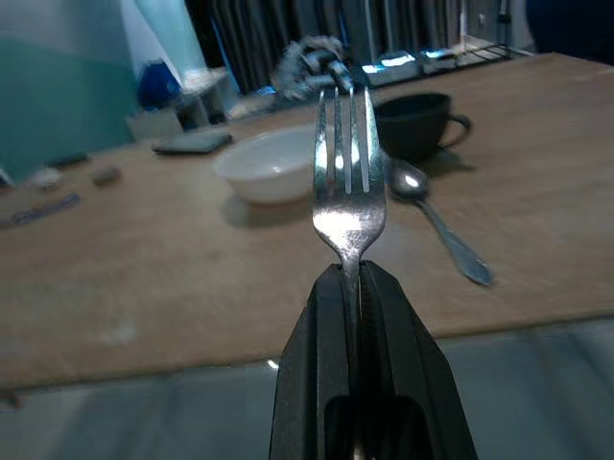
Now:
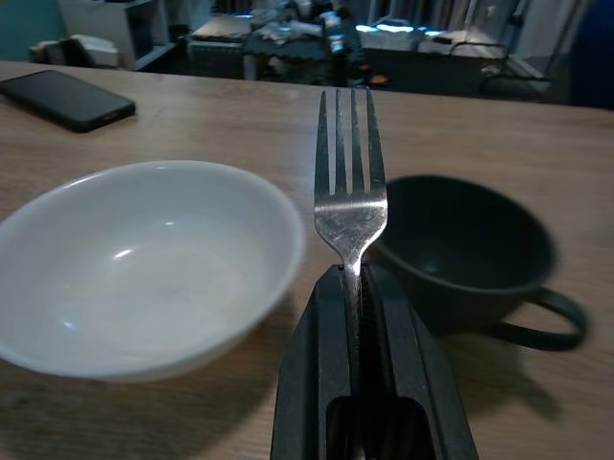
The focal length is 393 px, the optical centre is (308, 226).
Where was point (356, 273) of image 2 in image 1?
on the gripper
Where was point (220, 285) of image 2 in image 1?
hidden
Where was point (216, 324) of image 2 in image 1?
hidden
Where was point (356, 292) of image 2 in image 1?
on the gripper
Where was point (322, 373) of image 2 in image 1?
on the gripper
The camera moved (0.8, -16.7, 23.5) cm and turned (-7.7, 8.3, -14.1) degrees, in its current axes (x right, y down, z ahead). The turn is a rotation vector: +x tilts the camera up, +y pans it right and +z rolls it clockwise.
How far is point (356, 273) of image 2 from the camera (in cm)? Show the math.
In image 1: it moves with the camera, so can't triangulate
Depth ≈ 10.4 cm
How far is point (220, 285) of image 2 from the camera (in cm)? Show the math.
In image 1: hidden, so can't triangulate
Depth ≈ 21.5 cm
